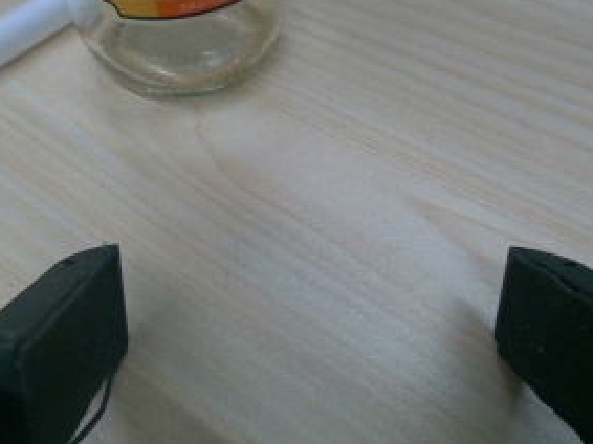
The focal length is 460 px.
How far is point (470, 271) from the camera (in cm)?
10.7
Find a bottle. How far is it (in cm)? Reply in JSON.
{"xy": [179, 40], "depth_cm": 11.4}
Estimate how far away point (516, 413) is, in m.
0.092
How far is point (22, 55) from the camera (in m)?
0.144
